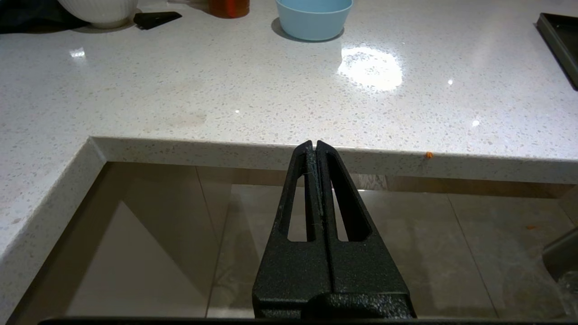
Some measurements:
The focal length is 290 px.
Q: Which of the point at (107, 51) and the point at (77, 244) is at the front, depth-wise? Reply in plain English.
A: The point at (77, 244) is nearer the lens.
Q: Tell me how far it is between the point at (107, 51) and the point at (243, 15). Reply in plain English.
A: Around 21.7 cm, point to point.
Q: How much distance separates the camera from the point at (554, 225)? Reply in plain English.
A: I'd say 125.9 cm.
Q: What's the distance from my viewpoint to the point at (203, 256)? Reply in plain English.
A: Close to 80.7 cm.
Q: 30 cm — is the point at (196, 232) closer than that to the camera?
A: No
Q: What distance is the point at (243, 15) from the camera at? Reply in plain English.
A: 48.7 cm or so.
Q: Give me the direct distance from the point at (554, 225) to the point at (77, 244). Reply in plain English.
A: Approximately 167.5 cm.
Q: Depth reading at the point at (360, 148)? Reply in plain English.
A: Approximately 27.3 cm.
